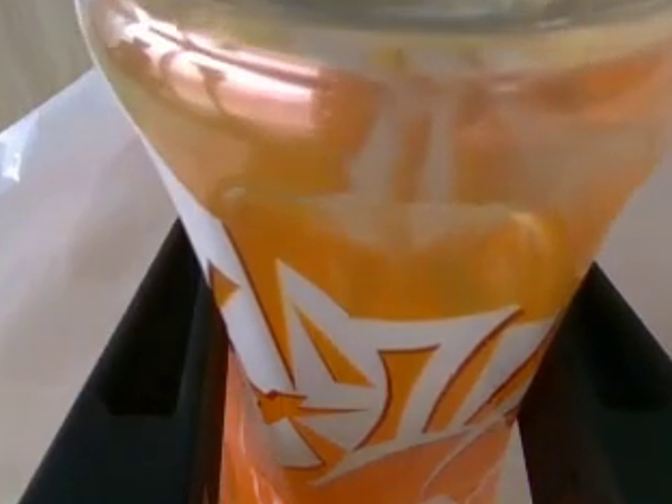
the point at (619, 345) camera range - 8.9 centimeters.
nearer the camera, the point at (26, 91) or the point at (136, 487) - The point at (136, 487).
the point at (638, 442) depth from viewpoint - 7.6 centimeters.
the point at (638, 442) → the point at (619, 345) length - 1.5 centimeters.
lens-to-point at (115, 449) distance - 7.4 centimeters.
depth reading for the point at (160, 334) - 8.9 centimeters.
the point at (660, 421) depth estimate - 7.8 centimeters.
